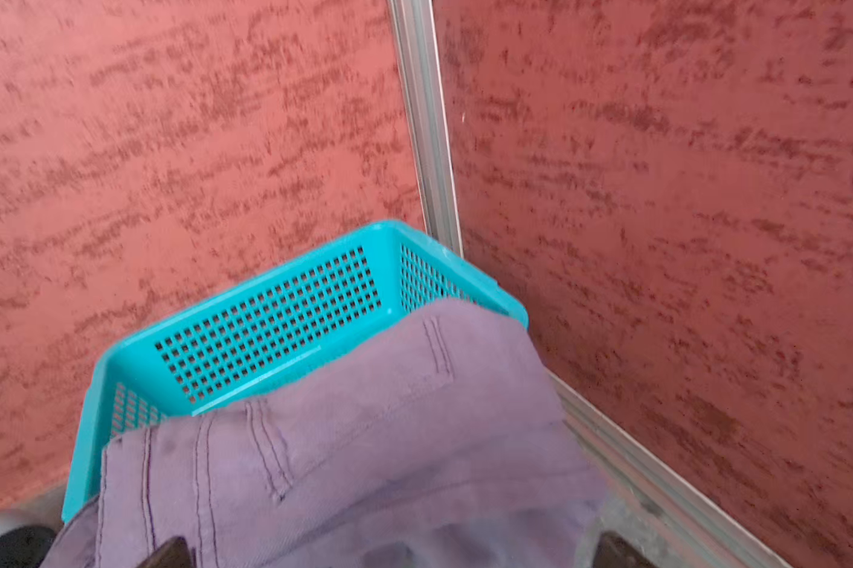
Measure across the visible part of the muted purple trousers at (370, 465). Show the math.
Actual size ~ 31.8 cm
Opposite edges: (72, 520), (570, 430)
Size in the image = sqrt((570 - 72)**2 + (520 - 430)**2) = 506 px
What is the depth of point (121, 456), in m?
0.28
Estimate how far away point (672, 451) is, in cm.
34.6
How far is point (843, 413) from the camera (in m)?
0.22
